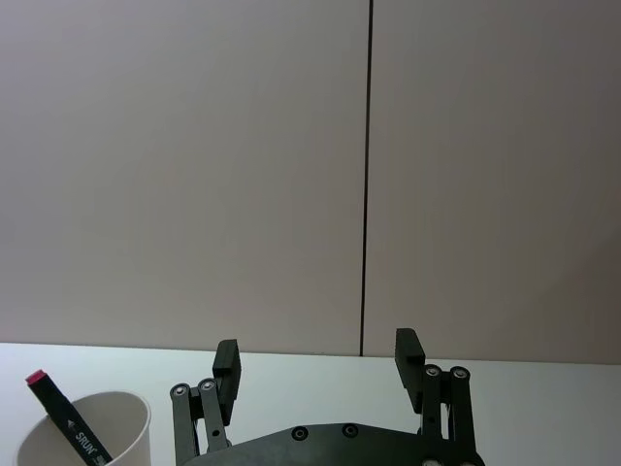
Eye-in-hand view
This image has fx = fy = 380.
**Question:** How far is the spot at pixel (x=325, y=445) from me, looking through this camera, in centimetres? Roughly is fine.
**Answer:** 10 centimetres from the camera.

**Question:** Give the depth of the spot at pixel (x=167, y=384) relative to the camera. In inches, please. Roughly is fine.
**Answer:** It's about 20 inches away.

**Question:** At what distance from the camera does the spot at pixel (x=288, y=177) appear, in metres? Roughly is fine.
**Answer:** Roughly 0.48 metres.

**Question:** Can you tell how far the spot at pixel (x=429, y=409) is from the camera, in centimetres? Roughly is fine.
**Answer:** It's about 13 centimetres away.

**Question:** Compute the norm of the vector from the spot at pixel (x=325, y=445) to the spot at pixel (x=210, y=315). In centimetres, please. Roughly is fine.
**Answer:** Approximately 48 centimetres.

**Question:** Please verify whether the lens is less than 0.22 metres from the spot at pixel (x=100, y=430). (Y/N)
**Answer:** N.

